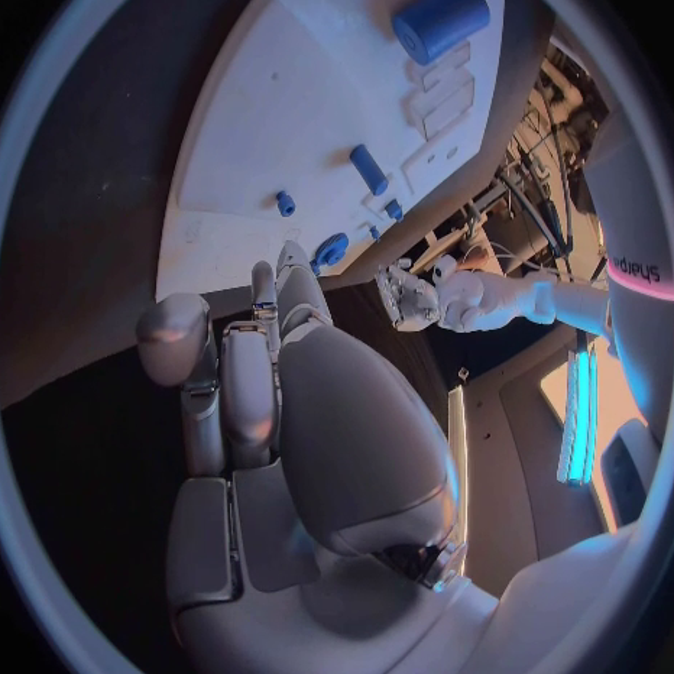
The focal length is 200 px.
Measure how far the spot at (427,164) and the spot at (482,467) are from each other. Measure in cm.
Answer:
Approximately 241.7 centimeters
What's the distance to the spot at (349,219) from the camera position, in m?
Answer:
Approximately 0.263 meters
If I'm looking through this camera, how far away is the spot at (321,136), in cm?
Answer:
Approximately 11.2 centimeters
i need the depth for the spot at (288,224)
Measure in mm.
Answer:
Approximately 197 millimeters
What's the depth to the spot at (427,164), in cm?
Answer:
Approximately 21.7 centimeters
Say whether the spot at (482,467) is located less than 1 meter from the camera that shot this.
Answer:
No
